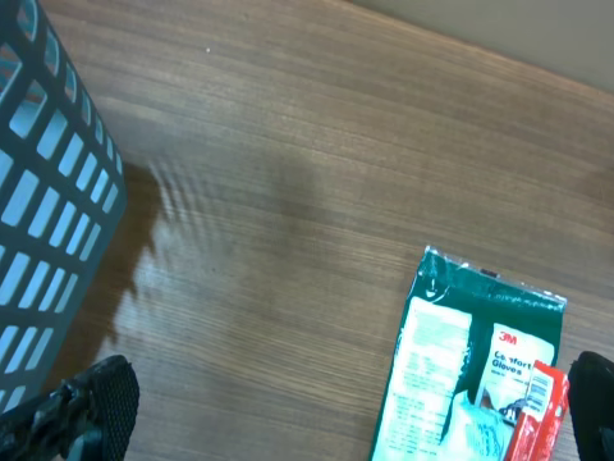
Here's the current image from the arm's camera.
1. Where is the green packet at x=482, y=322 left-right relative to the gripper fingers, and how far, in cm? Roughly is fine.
right by 11
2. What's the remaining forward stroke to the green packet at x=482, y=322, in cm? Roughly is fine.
21
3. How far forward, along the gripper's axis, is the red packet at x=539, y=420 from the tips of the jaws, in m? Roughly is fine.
0.16
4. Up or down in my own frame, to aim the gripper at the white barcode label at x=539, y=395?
down
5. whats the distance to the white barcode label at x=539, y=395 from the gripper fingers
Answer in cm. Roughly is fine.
30
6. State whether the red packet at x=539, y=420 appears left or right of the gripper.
right
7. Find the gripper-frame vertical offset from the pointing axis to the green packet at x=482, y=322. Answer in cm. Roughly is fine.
down by 15
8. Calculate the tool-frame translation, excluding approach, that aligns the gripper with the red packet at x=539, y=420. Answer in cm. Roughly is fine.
right by 15, down by 21
